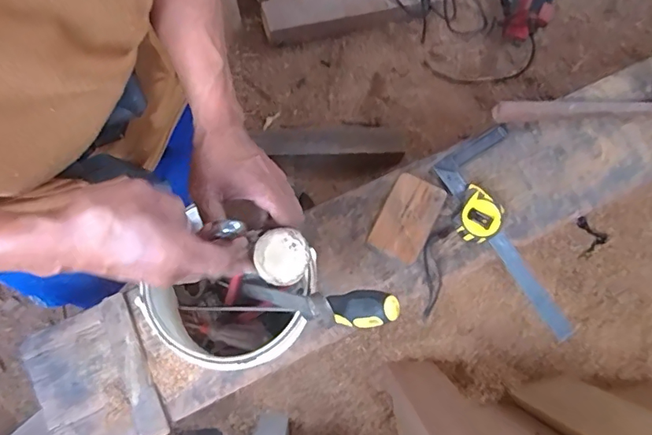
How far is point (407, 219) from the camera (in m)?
0.71
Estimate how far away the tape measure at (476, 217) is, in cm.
71.7
